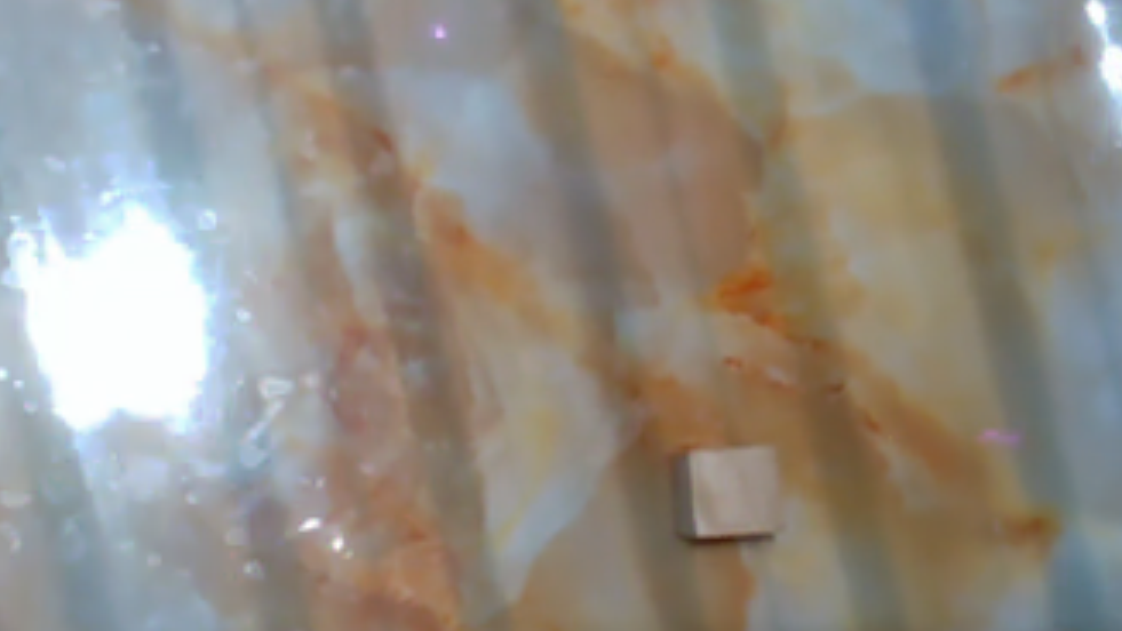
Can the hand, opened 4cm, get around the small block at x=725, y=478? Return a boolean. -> True
